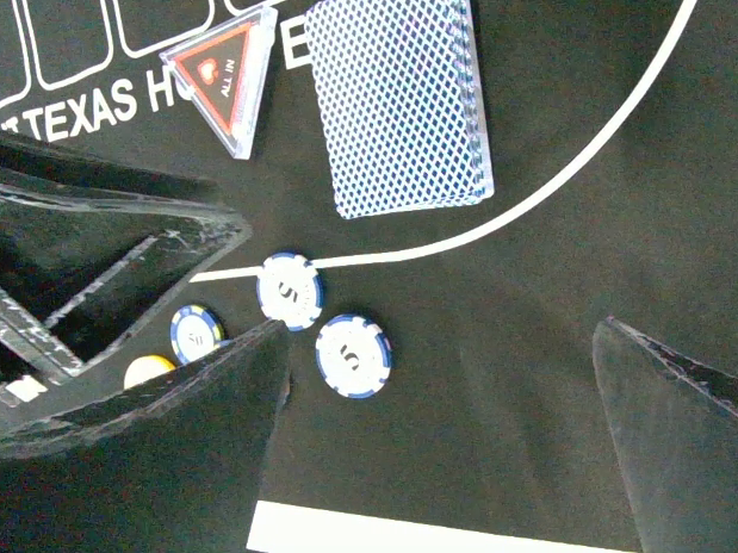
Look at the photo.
Question: If the blue-white chip @ (x=351, y=347) had been mistakenly moved to exactly where the triangle marker @ (x=217, y=63) is, which way would it need to go back in the image, right or left?
Answer: right

Question: Moving the triangle marker @ (x=217, y=63) the greatest distance sideways to touch a side border, which border, right or left, would it touch?
Answer: right

